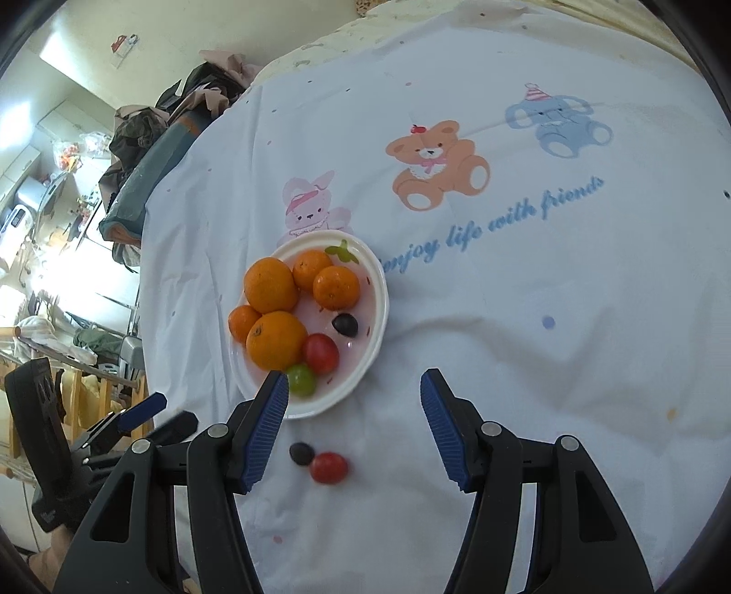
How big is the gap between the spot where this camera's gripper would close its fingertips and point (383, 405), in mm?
100

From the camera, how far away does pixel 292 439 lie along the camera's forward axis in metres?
0.25

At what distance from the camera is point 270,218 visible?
37.6 cm

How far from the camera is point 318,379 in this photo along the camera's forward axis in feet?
0.84

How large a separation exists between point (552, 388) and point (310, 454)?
0.20m

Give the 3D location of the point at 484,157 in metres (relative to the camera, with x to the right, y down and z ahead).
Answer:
(0.134, -0.150, 0.238)

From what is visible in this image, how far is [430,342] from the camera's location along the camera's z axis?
213 mm

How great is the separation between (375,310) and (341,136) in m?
0.28

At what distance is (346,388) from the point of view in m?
0.22

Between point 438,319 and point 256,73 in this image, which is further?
point 256,73

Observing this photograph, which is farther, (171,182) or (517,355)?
(171,182)

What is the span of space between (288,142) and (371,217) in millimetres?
265

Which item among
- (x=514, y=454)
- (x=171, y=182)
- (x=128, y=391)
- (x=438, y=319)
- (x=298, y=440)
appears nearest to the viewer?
(x=514, y=454)

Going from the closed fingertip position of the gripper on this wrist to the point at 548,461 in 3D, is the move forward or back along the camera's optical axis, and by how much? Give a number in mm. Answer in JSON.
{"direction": "back", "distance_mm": 71}

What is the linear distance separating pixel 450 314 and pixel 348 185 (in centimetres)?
20.5

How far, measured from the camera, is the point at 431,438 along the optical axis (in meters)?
0.18

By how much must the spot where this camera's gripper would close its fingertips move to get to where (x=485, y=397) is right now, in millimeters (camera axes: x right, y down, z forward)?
(92, 30, 47)

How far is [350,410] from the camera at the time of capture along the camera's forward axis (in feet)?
0.75

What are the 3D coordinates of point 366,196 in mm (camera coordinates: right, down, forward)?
(13, -120, 300)

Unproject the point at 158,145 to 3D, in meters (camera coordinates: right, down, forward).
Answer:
(-0.510, -0.413, 0.513)

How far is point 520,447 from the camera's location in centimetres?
6.3

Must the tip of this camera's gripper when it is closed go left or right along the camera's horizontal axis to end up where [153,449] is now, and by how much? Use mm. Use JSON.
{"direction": "left", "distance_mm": 61}

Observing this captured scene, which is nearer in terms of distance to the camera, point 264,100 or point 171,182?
point 171,182

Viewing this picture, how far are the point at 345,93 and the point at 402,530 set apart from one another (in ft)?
2.02

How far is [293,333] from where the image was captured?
0.25 m

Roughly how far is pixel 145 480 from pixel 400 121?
413mm

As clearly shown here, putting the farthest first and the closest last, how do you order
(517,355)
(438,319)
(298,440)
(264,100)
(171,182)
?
(264,100) → (171,182) → (298,440) → (438,319) → (517,355)
